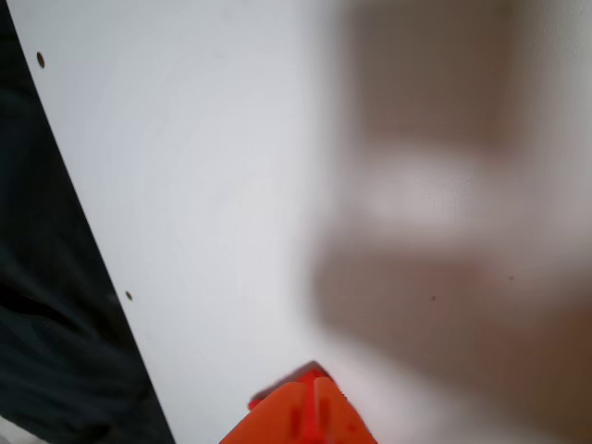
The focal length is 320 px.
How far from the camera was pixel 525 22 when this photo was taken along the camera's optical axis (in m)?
0.071

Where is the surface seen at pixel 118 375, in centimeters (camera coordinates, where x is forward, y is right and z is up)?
(40.6, -22.1, -18.8)

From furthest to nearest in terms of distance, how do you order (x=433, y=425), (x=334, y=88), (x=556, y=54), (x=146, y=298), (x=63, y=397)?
(x=63, y=397) → (x=146, y=298) → (x=433, y=425) → (x=334, y=88) → (x=556, y=54)

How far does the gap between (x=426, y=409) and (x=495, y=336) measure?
0.050m

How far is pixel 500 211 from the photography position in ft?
0.293

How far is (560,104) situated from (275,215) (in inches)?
3.64

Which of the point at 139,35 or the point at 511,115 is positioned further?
the point at 139,35

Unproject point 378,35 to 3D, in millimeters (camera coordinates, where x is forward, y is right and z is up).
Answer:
(86, 23, 51)

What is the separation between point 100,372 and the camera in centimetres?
39.8

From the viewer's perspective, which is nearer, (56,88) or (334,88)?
(334,88)

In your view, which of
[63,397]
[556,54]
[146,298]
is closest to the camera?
[556,54]

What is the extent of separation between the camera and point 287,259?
0.449 feet

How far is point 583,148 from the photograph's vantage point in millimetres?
75

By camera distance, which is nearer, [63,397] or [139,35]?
[139,35]

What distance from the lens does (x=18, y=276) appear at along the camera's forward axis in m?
0.322

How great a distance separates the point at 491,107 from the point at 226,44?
8.4cm

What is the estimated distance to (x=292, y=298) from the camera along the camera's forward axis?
0.145 m

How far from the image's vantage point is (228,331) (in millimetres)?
183

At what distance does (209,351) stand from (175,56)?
16.4 centimetres

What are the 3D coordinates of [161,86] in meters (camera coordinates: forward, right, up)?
(0.131, -0.054, 0.057)

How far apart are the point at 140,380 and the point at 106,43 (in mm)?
415

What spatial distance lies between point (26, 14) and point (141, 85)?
86 millimetres

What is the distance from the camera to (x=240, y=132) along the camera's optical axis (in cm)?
12.2
